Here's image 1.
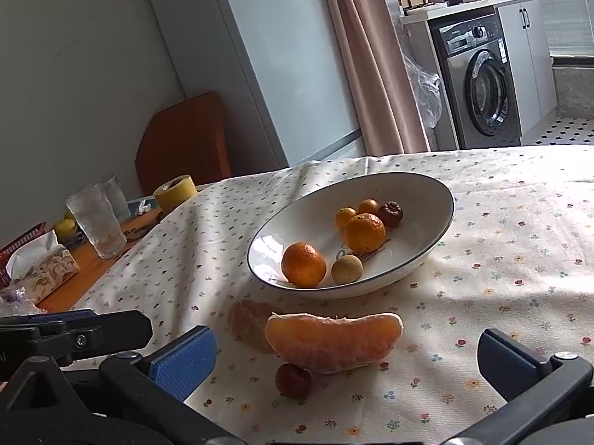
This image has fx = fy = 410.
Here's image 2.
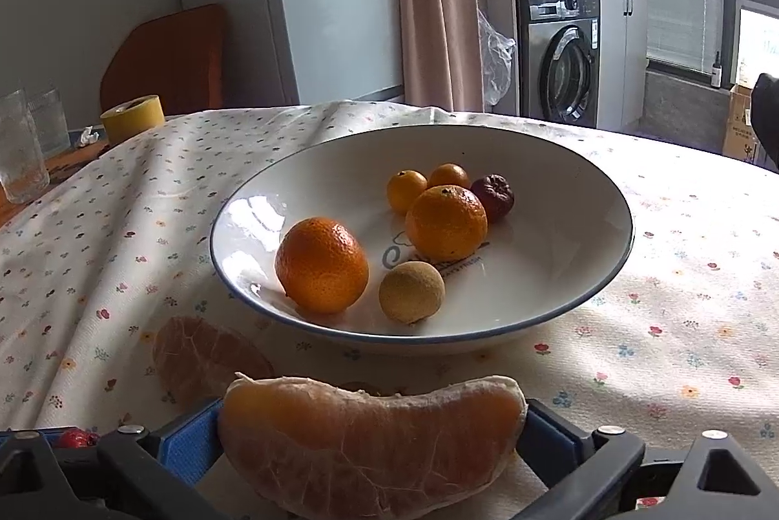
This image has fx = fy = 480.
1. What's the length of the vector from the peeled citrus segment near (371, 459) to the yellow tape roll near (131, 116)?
Approx. 54.6 centimeters
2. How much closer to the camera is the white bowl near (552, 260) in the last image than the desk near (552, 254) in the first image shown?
9.0 centimeters
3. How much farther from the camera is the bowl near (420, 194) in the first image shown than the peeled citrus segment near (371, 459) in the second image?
31.1 centimeters
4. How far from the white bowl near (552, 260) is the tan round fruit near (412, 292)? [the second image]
Approx. 7.8 centimeters
